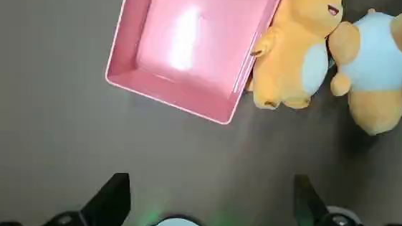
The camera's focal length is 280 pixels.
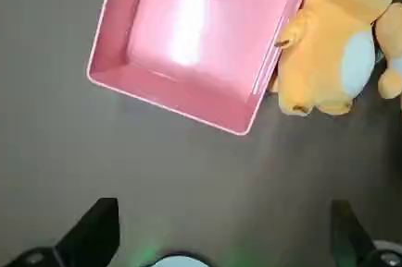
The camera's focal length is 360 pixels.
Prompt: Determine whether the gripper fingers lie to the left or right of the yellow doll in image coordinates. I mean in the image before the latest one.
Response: left

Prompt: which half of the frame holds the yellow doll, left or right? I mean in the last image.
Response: right

